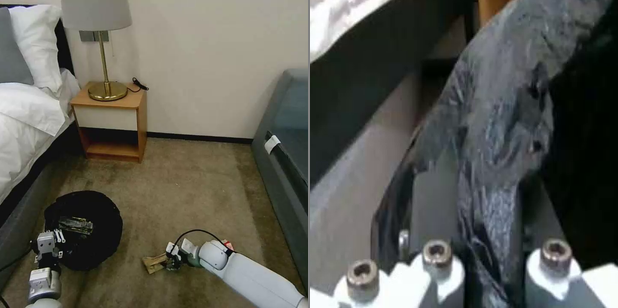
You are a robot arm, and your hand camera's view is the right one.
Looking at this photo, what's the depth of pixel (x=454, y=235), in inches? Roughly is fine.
4 inches
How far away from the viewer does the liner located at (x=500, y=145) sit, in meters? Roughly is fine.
0.11 meters
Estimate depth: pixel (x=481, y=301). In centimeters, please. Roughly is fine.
10 centimeters
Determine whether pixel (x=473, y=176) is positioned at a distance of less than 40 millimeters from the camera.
No
